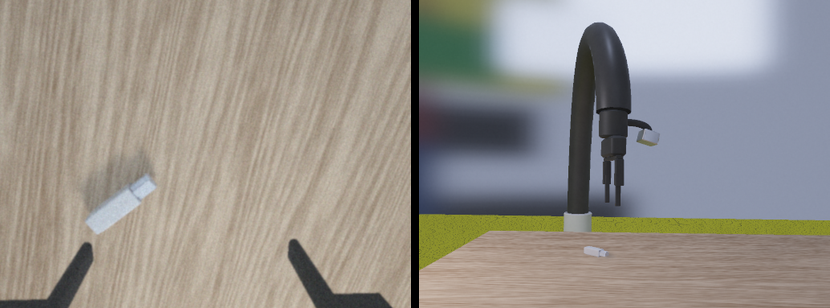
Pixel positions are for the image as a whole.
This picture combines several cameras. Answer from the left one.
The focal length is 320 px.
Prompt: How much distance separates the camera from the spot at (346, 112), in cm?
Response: 23.4 cm.

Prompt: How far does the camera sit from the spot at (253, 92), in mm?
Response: 224 mm.

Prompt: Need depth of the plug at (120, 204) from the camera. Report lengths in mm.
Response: 220 mm.

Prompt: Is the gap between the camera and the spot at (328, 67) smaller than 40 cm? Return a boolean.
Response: True

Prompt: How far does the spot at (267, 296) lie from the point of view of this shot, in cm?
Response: 26.5 cm.

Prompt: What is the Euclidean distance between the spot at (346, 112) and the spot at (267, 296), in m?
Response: 0.162 m.

